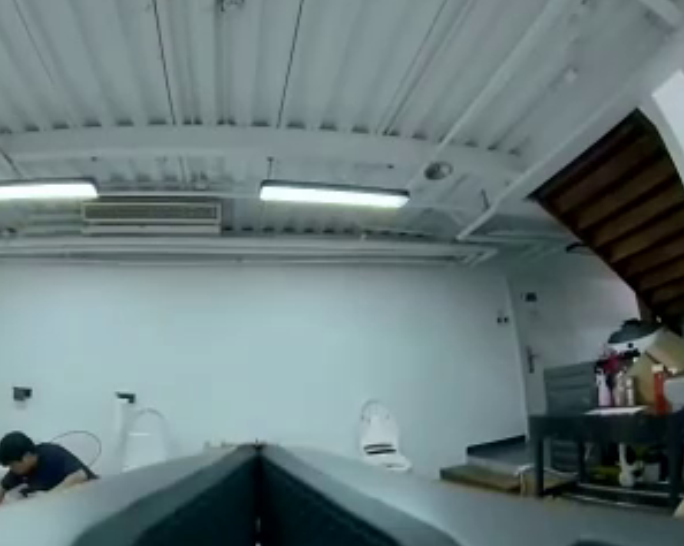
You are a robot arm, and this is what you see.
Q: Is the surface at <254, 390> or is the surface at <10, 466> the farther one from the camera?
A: the surface at <254, 390>
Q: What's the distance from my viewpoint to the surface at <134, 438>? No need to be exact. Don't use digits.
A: two hundred forty-eight centimetres
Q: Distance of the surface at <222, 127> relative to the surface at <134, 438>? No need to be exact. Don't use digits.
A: two hundred sixty-seven centimetres
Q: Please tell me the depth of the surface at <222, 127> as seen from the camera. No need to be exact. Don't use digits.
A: two hundred fourteen centimetres
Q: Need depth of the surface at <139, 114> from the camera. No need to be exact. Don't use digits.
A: one hundred eighty-eight centimetres
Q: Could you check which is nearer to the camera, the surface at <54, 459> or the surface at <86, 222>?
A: the surface at <54, 459>
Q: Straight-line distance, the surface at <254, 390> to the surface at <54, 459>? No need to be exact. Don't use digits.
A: one hundred eighty-seven centimetres
